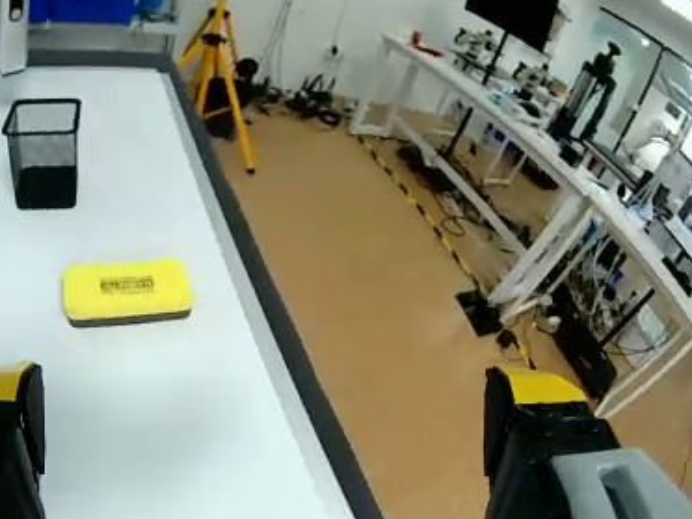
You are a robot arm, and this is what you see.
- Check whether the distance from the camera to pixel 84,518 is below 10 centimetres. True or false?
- False
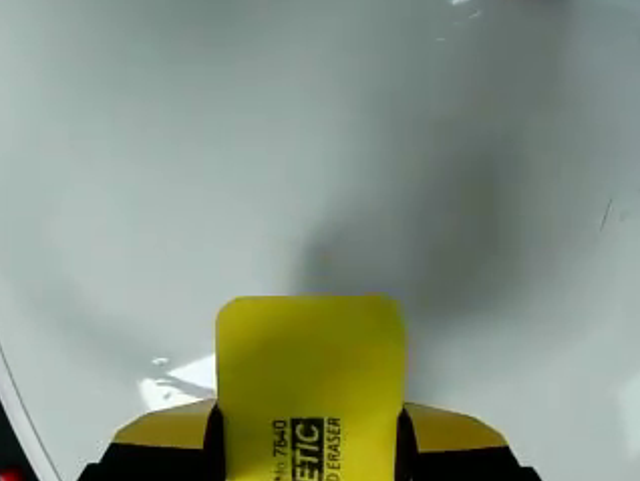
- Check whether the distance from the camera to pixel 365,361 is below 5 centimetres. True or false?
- False
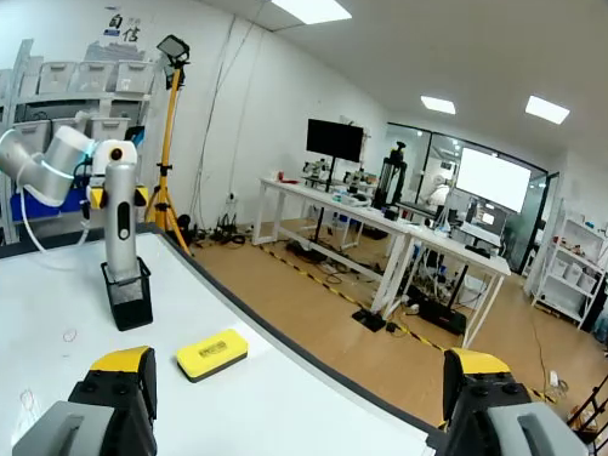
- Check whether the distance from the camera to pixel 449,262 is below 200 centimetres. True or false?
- False
